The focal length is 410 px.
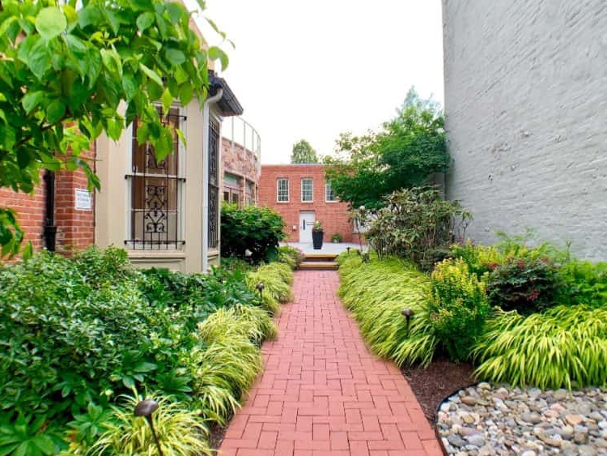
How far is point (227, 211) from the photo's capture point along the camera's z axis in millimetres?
10004

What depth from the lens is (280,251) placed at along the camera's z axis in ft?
38.5

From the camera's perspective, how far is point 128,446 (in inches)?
86.7

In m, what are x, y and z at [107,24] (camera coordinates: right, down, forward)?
(-0.74, -0.76, 1.59)

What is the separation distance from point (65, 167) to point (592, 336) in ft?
13.8

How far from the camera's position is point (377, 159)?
423 inches

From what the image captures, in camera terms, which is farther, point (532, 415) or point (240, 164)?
point (240, 164)

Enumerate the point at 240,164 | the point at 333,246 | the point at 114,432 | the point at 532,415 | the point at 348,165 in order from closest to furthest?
the point at 114,432
the point at 532,415
the point at 348,165
the point at 240,164
the point at 333,246

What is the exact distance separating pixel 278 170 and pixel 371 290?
20.4 m

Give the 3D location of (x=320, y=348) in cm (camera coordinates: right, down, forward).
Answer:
(21, 143, 467)

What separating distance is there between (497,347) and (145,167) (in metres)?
5.57

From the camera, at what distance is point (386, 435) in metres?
2.72

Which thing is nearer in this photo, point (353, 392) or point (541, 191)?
point (353, 392)

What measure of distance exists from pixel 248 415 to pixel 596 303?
3.85m

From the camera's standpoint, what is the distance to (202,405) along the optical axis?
284 centimetres

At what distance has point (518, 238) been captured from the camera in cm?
629

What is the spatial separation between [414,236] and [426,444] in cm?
597

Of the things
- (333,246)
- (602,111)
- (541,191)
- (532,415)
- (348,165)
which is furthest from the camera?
(333,246)

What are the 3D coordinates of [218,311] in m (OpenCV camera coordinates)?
(-0.99, 0.99, 4.72)

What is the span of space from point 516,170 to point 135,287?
6.21 metres

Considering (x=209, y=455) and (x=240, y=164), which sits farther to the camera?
(x=240, y=164)

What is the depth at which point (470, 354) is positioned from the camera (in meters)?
3.79

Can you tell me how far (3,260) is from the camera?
12.9 feet
